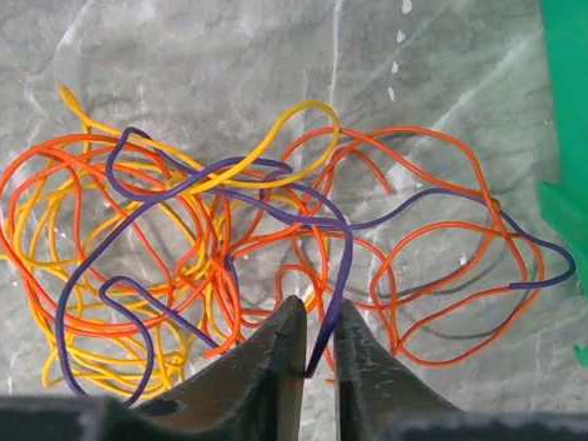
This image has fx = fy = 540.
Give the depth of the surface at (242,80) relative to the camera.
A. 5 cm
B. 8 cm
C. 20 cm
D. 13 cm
C.
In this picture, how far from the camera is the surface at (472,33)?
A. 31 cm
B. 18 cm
B.
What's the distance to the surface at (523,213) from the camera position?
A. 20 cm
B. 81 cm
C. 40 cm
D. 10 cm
A.
